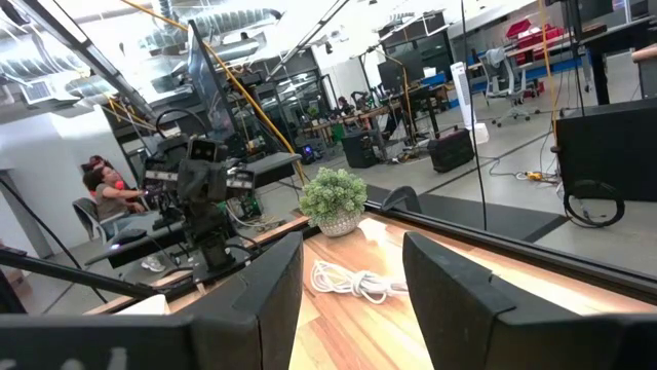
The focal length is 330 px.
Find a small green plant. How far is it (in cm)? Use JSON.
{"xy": [336, 191], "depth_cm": 68.2}
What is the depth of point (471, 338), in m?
0.07
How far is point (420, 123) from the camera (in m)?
4.81
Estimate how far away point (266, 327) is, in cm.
6.5
